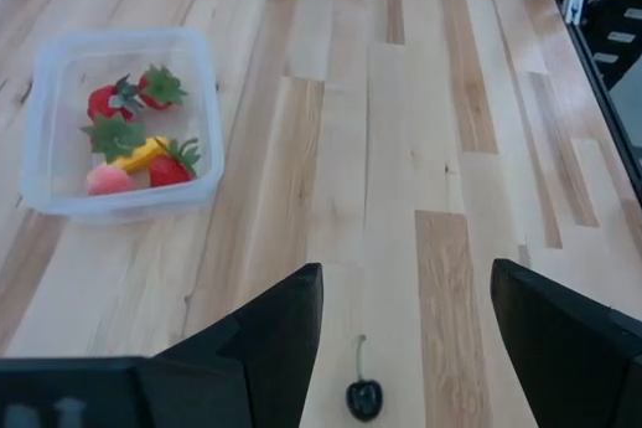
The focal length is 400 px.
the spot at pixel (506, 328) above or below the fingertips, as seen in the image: below
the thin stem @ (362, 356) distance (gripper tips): 18.8 cm
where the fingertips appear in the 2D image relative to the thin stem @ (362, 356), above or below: above
